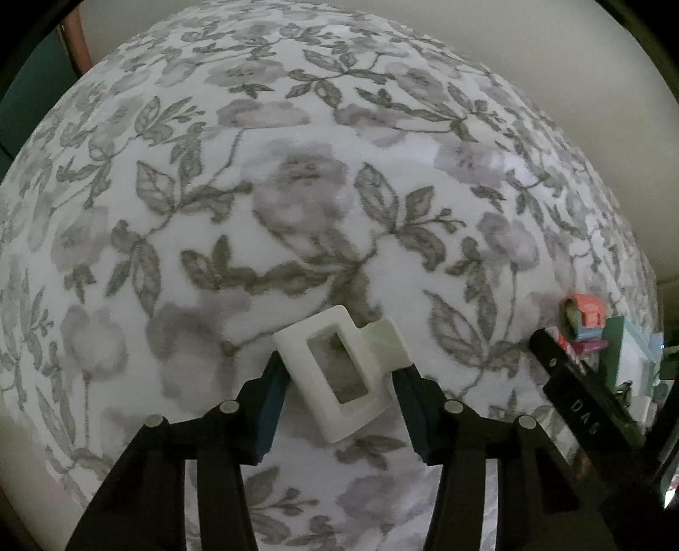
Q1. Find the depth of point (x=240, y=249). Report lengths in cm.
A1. Estimated at 13.3 centimetres.

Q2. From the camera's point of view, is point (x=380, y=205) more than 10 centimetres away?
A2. yep

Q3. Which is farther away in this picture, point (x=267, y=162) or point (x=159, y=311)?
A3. Point (x=267, y=162) is the more distant one.

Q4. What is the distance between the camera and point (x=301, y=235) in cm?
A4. 14.0 centimetres, roughly.

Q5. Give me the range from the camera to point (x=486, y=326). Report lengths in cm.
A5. It's roughly 15.0 centimetres from the lens.

